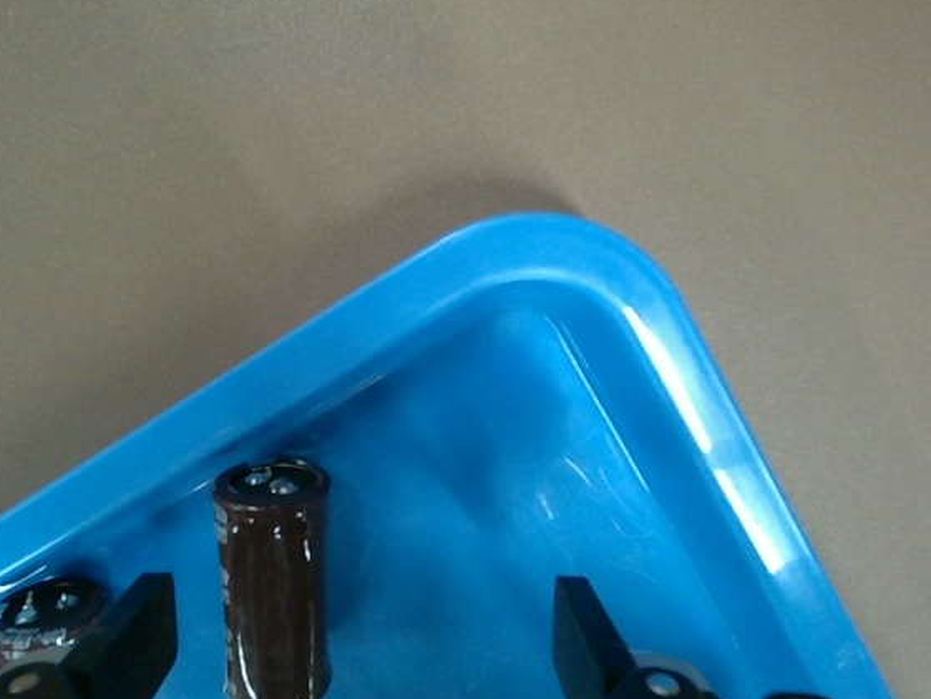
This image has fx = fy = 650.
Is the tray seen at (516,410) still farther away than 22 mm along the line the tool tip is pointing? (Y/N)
N
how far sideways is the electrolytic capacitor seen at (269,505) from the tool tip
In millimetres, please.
Left 21 mm
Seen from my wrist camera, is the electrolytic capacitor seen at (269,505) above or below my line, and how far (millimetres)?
Up 31 mm
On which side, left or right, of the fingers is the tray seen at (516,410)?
Right
